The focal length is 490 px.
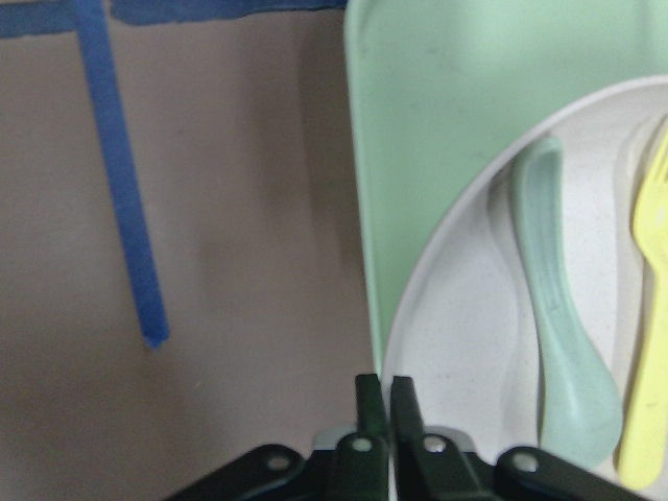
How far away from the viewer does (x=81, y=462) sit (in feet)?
0.701

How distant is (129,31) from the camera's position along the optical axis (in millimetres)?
184

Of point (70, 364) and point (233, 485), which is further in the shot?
point (70, 364)

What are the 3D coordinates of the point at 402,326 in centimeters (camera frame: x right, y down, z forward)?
(2.1, 2.7, 17.0)

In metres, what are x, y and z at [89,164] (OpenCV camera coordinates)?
(-0.099, -0.034, 0.191)

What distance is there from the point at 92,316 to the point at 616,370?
0.222 metres

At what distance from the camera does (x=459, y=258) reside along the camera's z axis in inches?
6.86

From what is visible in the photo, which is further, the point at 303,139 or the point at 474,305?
the point at 303,139

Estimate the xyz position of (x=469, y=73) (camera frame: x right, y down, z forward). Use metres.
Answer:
(0.056, -0.079, 0.218)

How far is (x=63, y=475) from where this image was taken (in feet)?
0.695

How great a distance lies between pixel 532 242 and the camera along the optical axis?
178mm

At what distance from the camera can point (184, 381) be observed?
0.218m

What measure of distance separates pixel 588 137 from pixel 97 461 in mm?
242

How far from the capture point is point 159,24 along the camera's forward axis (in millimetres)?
186

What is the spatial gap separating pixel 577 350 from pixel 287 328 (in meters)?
0.123

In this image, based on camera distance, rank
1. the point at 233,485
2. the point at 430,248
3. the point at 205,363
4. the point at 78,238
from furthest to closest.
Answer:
the point at 205,363, the point at 78,238, the point at 430,248, the point at 233,485

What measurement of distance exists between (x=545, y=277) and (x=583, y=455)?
84 millimetres

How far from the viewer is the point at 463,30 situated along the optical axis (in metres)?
0.213

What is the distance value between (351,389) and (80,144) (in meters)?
0.160

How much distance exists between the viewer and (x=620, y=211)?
0.622 ft

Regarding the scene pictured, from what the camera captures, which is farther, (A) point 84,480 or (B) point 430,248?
(A) point 84,480

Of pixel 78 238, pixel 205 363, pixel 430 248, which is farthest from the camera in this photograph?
pixel 205 363

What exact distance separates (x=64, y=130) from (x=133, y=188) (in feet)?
0.105
